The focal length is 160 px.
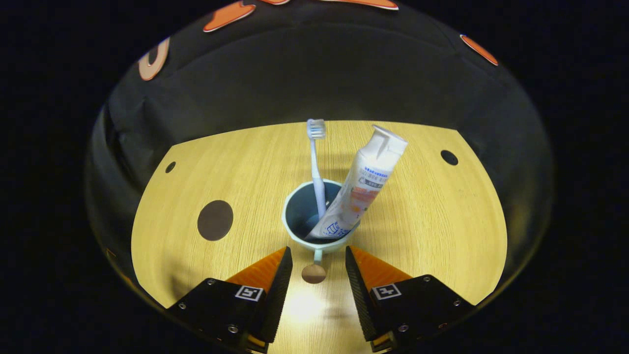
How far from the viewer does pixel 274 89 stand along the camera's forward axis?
30.7 centimetres

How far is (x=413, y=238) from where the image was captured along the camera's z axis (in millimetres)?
208

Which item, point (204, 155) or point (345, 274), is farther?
point (204, 155)

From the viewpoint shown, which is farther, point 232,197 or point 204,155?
point 204,155

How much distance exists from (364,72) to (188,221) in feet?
1.744

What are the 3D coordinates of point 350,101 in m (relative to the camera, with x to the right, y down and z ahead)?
(0.084, -0.219, 0.328)

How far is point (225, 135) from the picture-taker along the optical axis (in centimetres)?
43.6

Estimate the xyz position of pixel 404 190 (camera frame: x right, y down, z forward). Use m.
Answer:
(0.170, 0.019, 0.265)

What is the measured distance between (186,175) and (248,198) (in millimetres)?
260

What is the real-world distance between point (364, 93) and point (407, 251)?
373 millimetres

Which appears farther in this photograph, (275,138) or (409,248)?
(275,138)

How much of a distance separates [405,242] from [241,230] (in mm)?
278

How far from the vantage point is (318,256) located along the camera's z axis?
0.125 metres

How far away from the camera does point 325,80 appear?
0.278 metres

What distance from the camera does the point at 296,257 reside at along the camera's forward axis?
0.690 feet

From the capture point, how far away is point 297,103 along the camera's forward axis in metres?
0.349

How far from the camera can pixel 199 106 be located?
0.331 meters

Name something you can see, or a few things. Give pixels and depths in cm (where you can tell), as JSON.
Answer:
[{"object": "toothbrush", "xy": [316, 162]}, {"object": "toothpaste", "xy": [361, 189]}, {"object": "cup", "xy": [300, 223]}, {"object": "dark round coaster", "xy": [215, 220], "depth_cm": 25.7}, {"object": "wooden desktop", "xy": [432, 221], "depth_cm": 21.9}]
